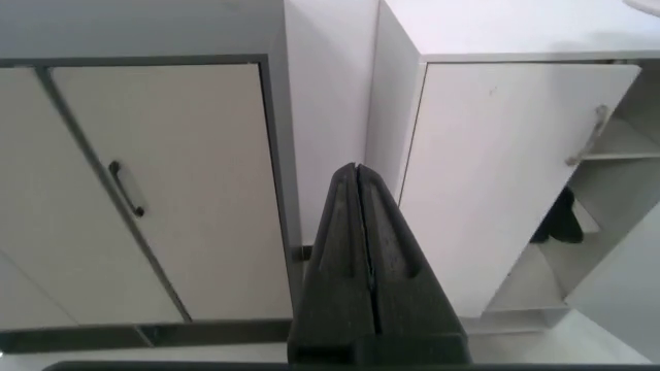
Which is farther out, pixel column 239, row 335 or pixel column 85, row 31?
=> pixel column 239, row 335
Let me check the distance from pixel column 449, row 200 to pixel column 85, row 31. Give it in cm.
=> I get 57.5 centimetres.
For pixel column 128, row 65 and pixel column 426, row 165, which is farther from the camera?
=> Pixel column 426, row 165 sits farther back.
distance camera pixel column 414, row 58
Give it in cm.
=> 42.1 centimetres.
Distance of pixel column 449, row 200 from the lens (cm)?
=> Around 54.5 centimetres.
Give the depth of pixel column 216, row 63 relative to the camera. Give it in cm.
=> 39.3 centimetres, roughly.
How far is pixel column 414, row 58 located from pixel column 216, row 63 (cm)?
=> The distance is about 24.1 centimetres.
